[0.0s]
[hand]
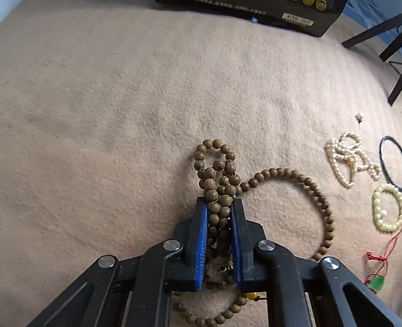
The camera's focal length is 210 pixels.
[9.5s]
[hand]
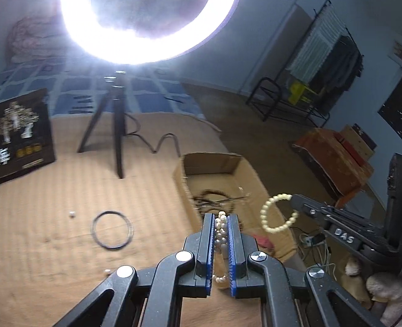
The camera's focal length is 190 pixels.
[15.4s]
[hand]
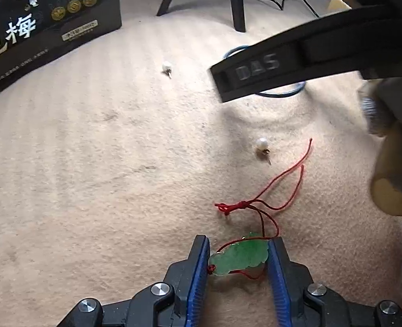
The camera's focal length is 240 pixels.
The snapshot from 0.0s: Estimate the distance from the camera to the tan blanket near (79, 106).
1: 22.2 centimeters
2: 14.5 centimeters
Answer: 2
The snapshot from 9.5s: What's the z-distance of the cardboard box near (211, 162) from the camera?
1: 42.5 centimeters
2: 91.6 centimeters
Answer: 1
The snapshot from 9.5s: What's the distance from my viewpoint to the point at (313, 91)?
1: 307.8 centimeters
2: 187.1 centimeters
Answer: 2
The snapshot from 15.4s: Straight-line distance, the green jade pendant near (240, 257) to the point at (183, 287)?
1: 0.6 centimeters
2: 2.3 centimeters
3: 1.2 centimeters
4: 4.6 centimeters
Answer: 4
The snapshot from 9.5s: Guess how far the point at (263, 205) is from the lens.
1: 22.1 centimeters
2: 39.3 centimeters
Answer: 2
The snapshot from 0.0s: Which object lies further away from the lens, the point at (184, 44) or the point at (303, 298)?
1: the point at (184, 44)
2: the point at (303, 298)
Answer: 1
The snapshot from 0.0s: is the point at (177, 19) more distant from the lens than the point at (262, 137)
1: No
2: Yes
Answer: 2
